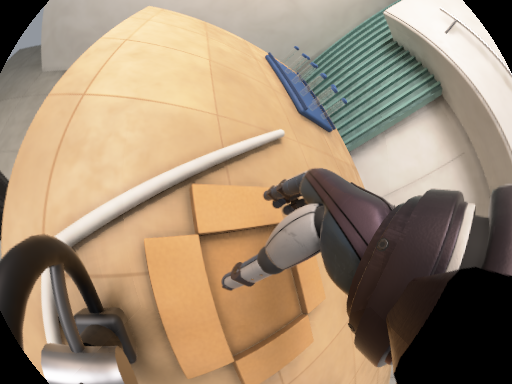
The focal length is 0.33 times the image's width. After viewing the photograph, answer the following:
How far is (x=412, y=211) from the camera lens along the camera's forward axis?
0.111 ft

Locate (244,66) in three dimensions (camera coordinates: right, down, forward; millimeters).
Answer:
(-41, -443, 485)

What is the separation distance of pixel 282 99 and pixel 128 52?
0.500m

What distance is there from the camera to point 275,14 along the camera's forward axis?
3.024ft

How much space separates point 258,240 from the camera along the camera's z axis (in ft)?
0.770

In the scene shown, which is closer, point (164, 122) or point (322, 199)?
point (322, 199)

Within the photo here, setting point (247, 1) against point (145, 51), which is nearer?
point (145, 51)

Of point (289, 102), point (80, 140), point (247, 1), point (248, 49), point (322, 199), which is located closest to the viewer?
point (322, 199)

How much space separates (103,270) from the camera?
0.105m

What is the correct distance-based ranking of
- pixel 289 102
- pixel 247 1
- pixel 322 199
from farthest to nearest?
1. pixel 247 1
2. pixel 289 102
3. pixel 322 199

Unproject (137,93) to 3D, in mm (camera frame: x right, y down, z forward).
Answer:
(-194, -161, 197)

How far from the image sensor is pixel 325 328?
242mm

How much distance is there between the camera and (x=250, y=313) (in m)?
0.178

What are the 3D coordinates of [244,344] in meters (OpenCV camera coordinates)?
(-0.014, 0.191, 0.152)

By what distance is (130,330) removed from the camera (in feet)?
0.293

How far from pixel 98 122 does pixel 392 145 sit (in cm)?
170.8

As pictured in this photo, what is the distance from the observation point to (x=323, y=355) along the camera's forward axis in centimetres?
20.8

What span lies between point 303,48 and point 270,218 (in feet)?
6.511

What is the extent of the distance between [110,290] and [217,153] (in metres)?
0.217

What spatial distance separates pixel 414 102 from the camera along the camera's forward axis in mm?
782

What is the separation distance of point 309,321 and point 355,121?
152.8cm

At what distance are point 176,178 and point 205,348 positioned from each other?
19.3 cm

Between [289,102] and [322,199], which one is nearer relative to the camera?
[322,199]
